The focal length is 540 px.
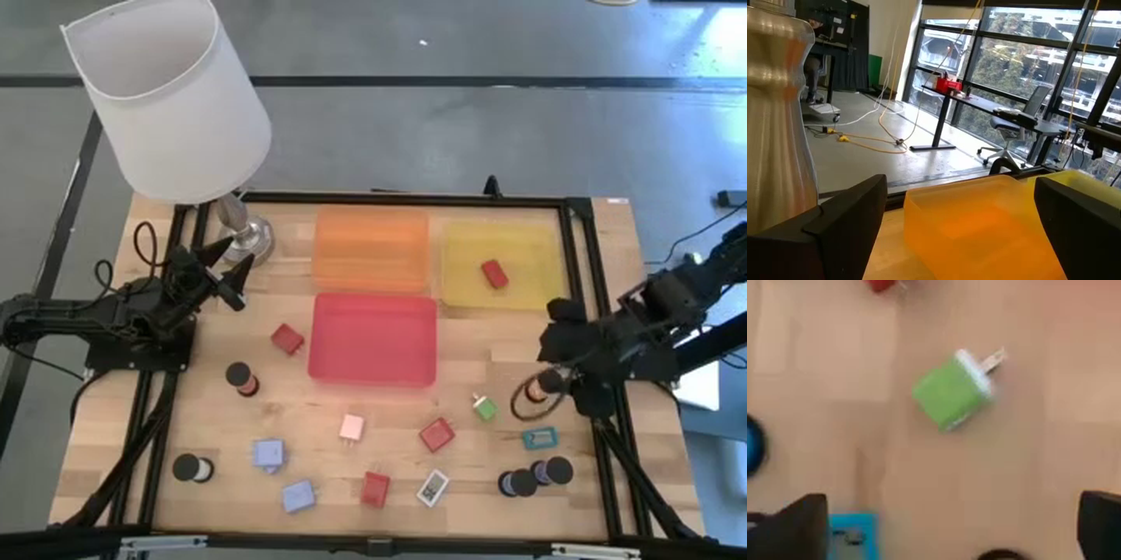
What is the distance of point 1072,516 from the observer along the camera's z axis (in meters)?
0.312

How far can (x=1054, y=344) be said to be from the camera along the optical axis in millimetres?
324

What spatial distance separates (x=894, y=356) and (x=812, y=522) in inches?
9.71

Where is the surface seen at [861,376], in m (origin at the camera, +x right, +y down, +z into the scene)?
(-0.046, -0.027, 0.334)

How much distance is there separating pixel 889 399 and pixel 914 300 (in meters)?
0.064

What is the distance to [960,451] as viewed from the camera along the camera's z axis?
323mm

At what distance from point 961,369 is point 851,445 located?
0.283 feet

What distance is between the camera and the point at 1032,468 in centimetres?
31.7

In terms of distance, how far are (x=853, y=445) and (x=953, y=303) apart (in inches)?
4.23

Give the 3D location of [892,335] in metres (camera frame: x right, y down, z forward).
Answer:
(-0.026, -0.053, 0.335)

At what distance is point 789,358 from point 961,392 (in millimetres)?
119

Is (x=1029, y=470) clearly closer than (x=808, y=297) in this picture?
Yes

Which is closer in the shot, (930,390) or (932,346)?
(930,390)

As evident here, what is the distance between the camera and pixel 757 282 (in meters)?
0.348

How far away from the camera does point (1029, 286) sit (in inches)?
12.97

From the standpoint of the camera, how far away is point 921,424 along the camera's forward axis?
327 millimetres

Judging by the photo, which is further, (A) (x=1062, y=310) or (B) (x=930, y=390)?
(A) (x=1062, y=310)

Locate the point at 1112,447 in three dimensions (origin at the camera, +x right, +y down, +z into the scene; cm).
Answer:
(10.3, 1.6, 31.4)

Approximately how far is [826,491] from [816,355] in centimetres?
8.7

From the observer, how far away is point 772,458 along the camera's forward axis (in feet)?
1.097

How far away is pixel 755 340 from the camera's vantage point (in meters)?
0.344
